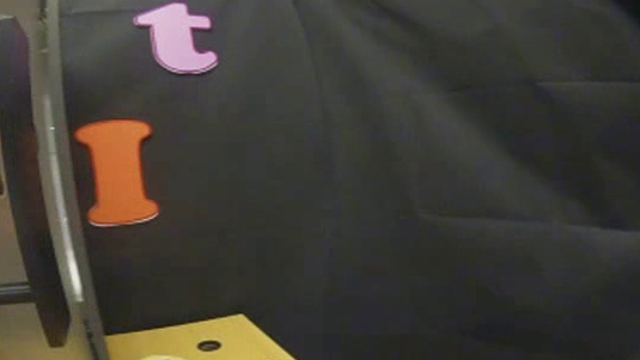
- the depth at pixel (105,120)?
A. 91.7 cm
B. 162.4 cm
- A.
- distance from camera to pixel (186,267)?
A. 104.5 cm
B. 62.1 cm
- A.
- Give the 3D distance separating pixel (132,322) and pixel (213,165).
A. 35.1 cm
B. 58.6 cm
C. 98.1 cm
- B.
